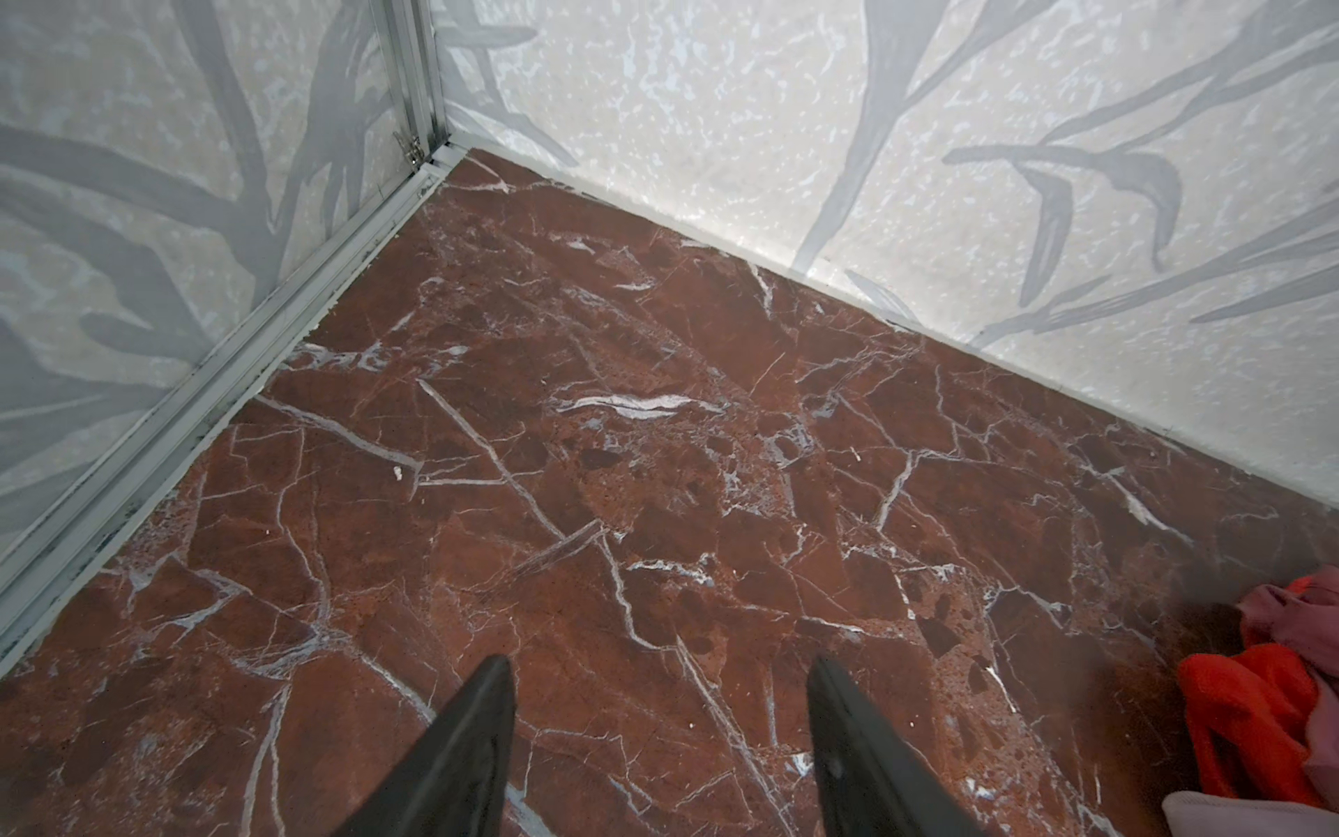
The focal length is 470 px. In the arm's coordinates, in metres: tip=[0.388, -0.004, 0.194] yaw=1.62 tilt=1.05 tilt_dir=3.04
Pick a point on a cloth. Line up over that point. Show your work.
Cloth: at (1188, 806)
Where the gripper would land: (574, 719)
Error right in the image ≈ 0.372 m
Error up in the image ≈ -0.044 m
Image right, in the arm's axes = (cos(yaw), sin(yaw)) = (cos(1.62), sin(1.62)) = (-0.049, 0.999)
Image up, in the arm's axes = (-sin(yaw), cos(yaw)) = (-0.999, -0.049)
Move = error right · image right + error up · image up = 0.372 · (-0.049, 0.999) + (-0.044) · (-0.999, -0.049) = (0.026, 0.374) m
Target = tip + move = (0.388, -0.004) + (0.026, 0.374) = (0.414, 0.370) m
Length of the move = √(0.026² + 0.374²) = 0.375 m
Already lined up (within 0.02 m)? 0.375 ≥ 0.02, so no
